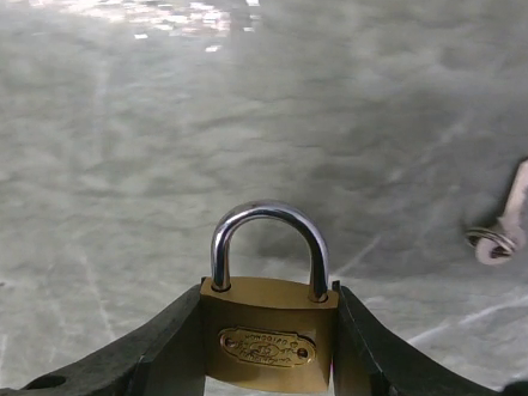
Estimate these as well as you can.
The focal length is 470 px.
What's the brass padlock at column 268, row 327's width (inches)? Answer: about 1.5 inches
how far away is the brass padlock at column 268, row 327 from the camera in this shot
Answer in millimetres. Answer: about 128 millimetres
